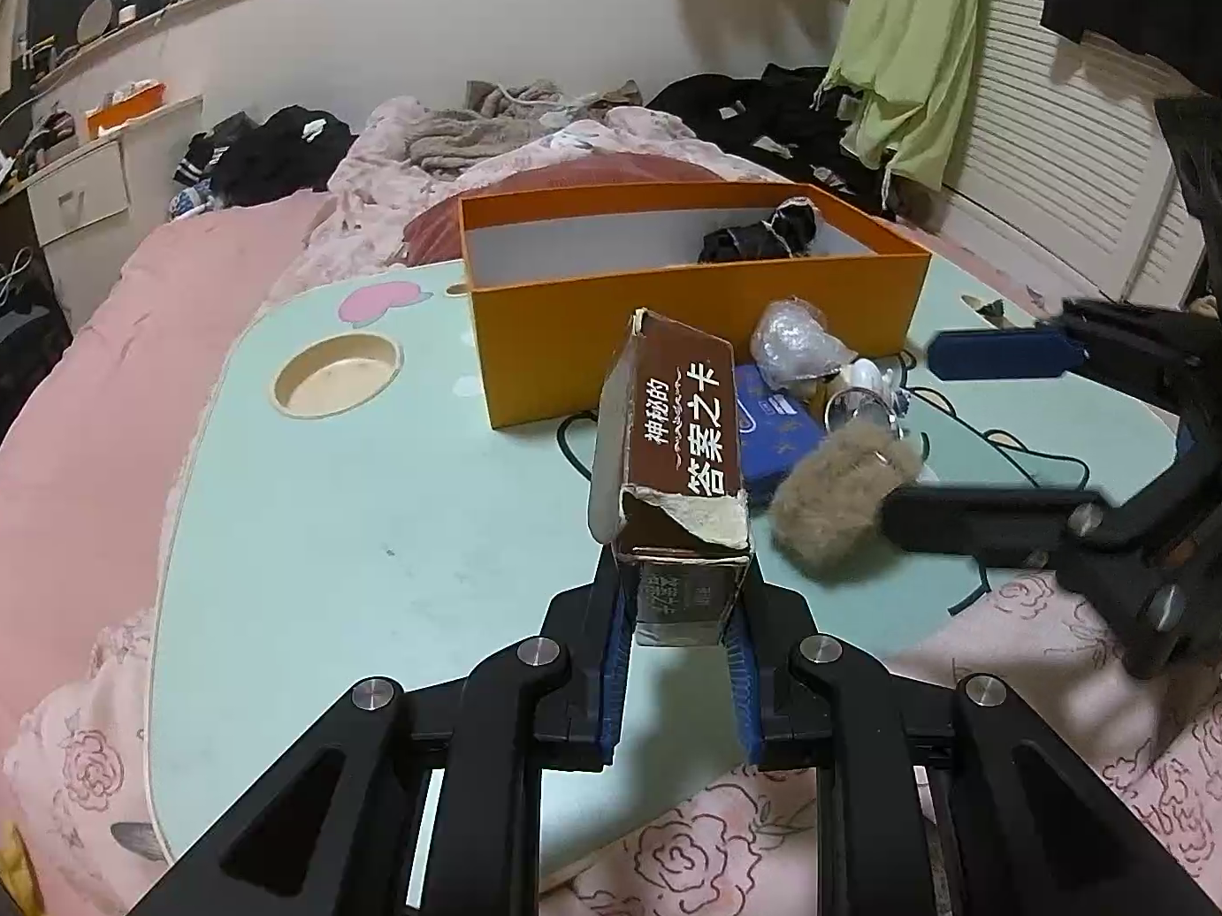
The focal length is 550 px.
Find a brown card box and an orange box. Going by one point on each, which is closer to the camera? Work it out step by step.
Brown card box: at (667, 480), depth ≈ 9.0 cm
Orange box: at (549, 353), depth ≈ 21.2 cm
Compare the depths: 9.0 < 21.2
Closer to the camera: brown card box
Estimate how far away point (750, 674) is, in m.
0.076
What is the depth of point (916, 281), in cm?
27.0
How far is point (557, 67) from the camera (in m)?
1.154
